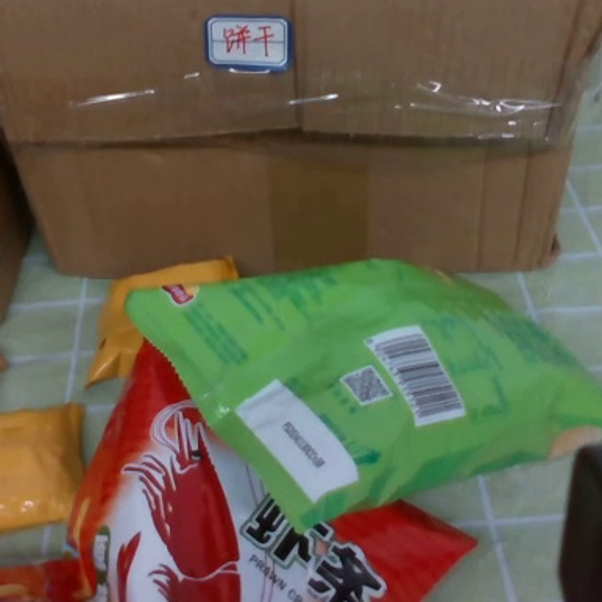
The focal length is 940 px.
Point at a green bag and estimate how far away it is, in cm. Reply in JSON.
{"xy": [373, 365], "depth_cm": 34.0}
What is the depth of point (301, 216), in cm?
48.7
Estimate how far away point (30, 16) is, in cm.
40.6
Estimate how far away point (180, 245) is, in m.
0.508
